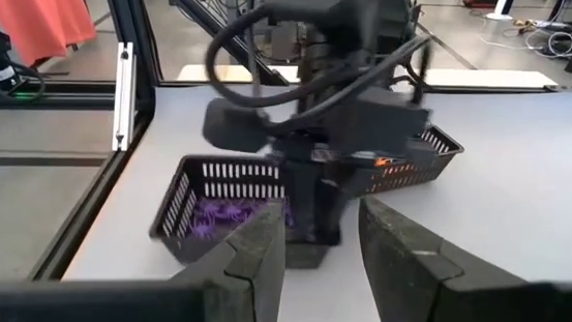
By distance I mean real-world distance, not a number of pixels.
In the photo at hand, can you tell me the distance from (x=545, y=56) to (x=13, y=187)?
418.1 centimetres

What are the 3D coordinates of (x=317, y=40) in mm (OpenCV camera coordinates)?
(21, -82, 229)

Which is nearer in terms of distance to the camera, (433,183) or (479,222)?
(479,222)

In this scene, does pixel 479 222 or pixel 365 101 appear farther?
pixel 479 222

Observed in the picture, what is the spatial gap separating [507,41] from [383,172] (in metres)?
3.976

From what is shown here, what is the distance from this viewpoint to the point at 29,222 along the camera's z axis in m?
1.383

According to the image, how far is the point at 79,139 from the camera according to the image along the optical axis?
187.9 centimetres

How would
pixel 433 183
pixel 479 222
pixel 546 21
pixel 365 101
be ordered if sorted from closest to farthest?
1. pixel 365 101
2. pixel 479 222
3. pixel 433 183
4. pixel 546 21

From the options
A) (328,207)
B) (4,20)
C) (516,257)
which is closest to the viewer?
(328,207)

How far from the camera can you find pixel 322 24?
0.653 feet

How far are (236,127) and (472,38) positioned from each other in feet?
13.201

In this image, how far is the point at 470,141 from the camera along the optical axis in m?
0.485

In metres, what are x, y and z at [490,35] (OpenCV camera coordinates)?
(2.210, -1.350, 3.596)

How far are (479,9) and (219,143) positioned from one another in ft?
17.091

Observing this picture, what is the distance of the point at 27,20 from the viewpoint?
2.221 m

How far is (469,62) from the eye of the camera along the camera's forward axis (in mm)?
2960

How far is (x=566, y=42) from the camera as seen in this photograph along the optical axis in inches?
125.28

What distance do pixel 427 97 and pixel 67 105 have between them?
0.591 m

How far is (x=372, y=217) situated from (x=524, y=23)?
472.2cm

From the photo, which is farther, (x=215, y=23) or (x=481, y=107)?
(x=481, y=107)

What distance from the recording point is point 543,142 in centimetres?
48.7

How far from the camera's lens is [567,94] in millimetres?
610

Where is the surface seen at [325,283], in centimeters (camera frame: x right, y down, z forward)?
(3.5, 11.0, 30.0)
